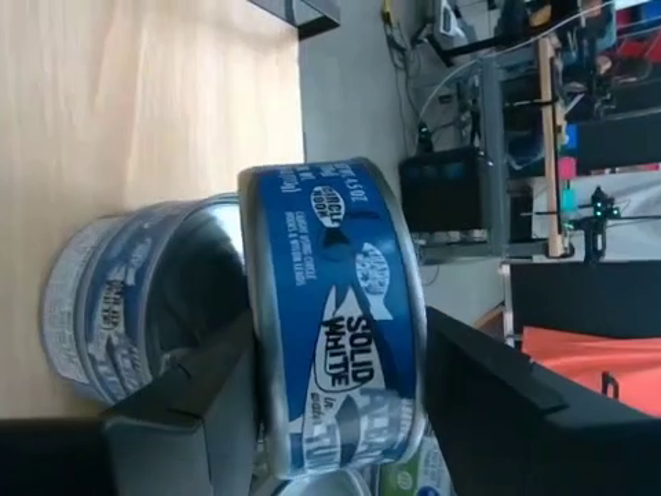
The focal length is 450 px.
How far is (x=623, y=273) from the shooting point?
3.449 metres

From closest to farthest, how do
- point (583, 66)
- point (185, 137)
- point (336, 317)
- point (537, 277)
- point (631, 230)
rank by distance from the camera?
1. point (336, 317)
2. point (185, 137)
3. point (583, 66)
4. point (631, 230)
5. point (537, 277)

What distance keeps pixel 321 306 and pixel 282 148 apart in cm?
21.0

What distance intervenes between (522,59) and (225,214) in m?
2.953

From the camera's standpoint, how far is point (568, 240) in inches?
102.10

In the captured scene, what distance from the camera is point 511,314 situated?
4001 millimetres

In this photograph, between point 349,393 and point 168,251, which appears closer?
point 349,393

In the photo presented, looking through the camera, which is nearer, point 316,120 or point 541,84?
point 316,120

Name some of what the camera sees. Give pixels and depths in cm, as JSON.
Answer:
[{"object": "blue tuna tin", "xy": [329, 303], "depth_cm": 8.7}]

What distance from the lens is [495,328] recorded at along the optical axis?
395.6cm

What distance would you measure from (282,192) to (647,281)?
158.85 inches

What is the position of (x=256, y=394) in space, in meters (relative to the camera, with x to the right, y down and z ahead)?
(-0.014, 0.028, 0.086)

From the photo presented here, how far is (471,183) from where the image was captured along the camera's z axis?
2553mm

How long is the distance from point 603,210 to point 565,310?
4.448 feet

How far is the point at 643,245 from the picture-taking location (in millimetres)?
3267

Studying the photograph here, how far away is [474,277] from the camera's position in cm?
368.7

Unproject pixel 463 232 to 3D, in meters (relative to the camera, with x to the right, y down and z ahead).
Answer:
(0.811, -0.097, 2.806)

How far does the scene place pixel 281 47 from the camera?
0.284m
